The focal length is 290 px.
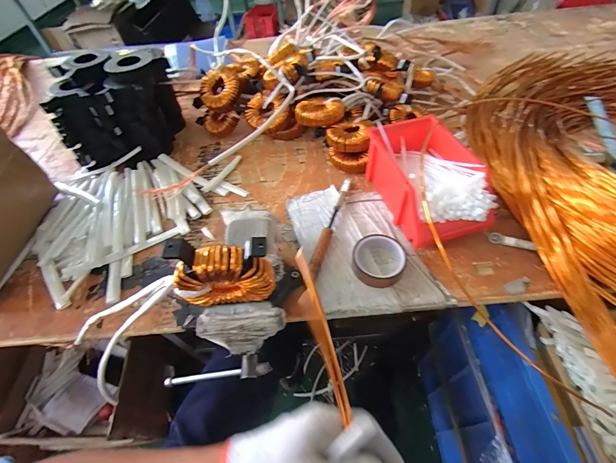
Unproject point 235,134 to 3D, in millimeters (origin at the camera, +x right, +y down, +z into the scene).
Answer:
(-200, -266, 804)

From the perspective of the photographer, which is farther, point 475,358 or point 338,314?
point 475,358

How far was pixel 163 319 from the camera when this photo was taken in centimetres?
49.6

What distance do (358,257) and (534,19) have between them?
1.43 metres

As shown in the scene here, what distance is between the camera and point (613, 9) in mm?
1300

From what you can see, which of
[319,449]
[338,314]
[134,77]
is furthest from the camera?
[134,77]

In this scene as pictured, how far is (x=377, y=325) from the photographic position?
44.81 inches

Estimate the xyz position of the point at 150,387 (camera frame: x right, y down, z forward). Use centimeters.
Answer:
(-51.5, 51.0, 96.0)

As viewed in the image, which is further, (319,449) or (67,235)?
(67,235)

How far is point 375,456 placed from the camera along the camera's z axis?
0.833 feet

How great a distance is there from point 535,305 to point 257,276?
493 millimetres

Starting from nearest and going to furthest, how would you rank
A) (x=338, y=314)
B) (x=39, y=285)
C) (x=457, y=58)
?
(x=338, y=314) → (x=39, y=285) → (x=457, y=58)

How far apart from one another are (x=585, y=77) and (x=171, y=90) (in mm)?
1139

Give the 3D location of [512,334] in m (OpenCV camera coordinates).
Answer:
(0.378, 0.190, 0.542)

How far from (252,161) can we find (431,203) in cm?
45.4

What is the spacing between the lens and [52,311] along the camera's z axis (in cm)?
52.8

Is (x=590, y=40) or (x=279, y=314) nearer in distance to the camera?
(x=279, y=314)

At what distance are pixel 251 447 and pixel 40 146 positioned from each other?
101.6 centimetres

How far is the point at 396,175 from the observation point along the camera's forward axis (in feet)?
1.98

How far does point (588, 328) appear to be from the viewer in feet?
1.62

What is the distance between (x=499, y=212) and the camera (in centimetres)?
60.4

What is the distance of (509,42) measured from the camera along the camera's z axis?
1071 mm

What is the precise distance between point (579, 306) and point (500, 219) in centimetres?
19.2
